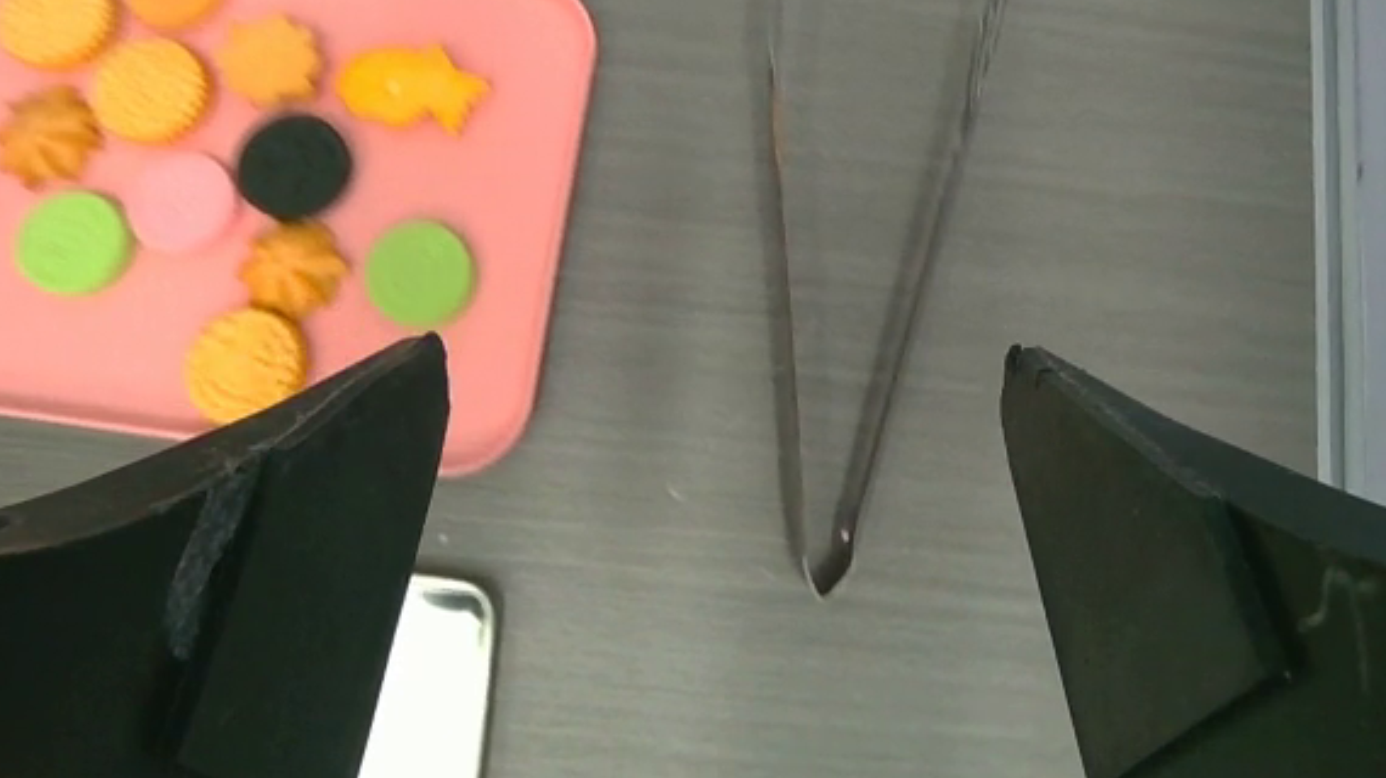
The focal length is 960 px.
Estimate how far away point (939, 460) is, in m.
0.405
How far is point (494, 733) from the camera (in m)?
0.370
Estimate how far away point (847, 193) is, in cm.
42.7
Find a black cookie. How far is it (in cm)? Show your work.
Pixel: (293, 166)
Opposite edges: (249, 137), (338, 196)
Size in the image = √((338 − 249)² + (196 − 137)²) = 107 px
Actual size ≈ 4.7 cm
Distance = focal length × actual size ÷ size in the image = 960 × 4.7 ÷ 107 = 42.2 cm
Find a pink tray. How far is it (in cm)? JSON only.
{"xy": [93, 361], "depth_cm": 38.7}
